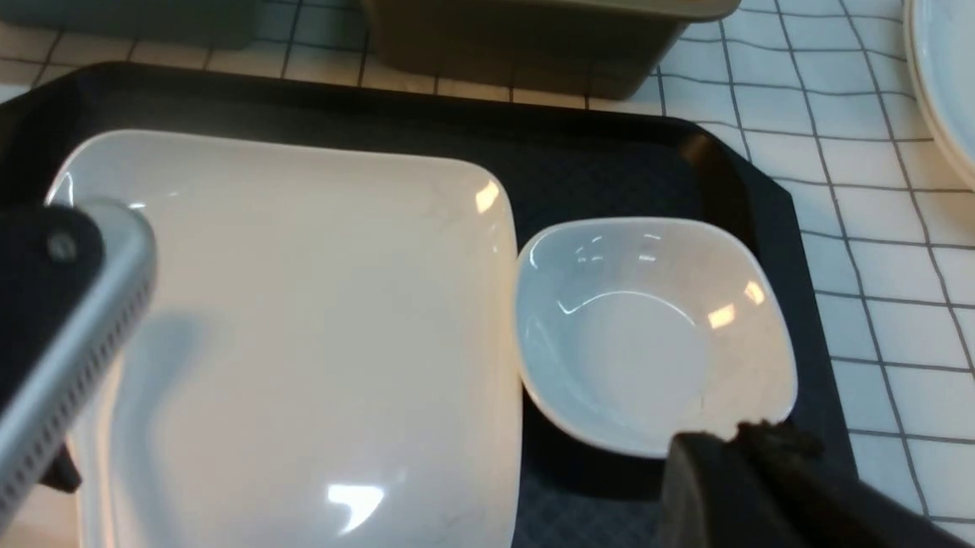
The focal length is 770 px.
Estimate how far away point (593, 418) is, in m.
0.343
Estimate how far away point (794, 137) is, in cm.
48.4
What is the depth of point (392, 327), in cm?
38.3
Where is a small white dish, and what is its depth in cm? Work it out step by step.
Position in the image: (637, 342)
Endpoints: (520, 352), (784, 320)
Apparent size = sqrt((784 - 520)**2 + (352 - 320)**2) = 266 px
Real size ~ 12.4 cm
Distance = focal length * real size / apparent size = 770 * 12.4 / 266 = 35.9 cm
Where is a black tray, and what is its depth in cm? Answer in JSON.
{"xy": [586, 155], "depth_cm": 46.1}
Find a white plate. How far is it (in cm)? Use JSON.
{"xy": [314, 325], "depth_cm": 38.1}
